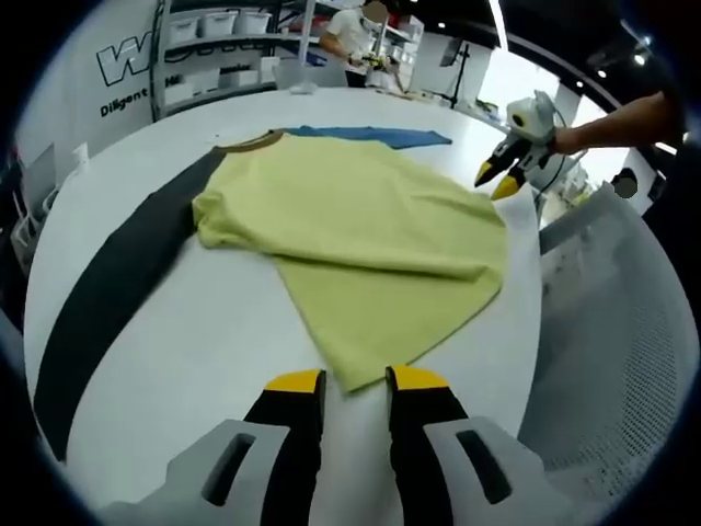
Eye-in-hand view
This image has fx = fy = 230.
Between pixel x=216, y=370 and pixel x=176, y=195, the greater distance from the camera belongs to pixel x=176, y=195.
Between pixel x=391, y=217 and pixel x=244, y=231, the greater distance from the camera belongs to pixel x=391, y=217.
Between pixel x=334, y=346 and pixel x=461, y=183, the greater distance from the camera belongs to pixel x=461, y=183.
